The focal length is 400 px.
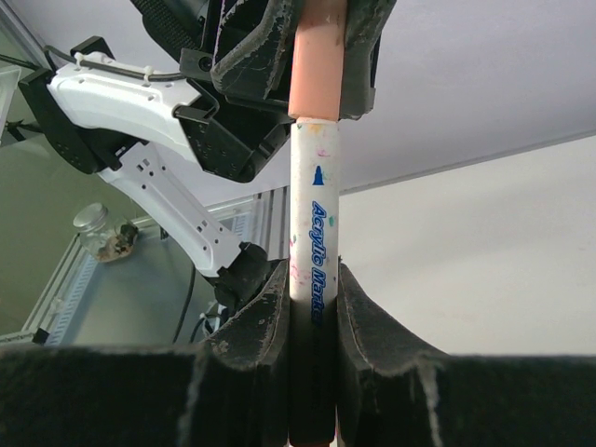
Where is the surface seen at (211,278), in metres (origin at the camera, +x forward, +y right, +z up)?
(0.561, -0.118, -0.076)

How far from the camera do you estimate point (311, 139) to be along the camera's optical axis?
4.06 inches

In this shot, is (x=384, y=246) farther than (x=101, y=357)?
Yes

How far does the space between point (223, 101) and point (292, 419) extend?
0.738ft

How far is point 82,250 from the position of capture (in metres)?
0.974

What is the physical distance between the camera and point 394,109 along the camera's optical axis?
2.449 feet

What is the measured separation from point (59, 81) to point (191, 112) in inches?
6.90

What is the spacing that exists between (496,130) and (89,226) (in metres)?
0.847

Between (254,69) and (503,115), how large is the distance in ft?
2.471

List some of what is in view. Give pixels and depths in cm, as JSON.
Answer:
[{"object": "white pen", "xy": [312, 242], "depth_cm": 10.4}, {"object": "salmon-pink cap", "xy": [318, 56], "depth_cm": 10.1}]

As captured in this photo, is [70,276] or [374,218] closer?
[374,218]

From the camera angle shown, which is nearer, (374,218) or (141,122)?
(141,122)

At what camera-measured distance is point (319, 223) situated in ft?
0.341

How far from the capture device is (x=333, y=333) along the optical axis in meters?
0.104

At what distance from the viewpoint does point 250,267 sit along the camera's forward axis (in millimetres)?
574

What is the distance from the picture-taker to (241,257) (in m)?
0.570

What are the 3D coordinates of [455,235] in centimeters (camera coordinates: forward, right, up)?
(64.8, 26.0, -1.9)

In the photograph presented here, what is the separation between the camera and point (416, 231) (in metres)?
0.683
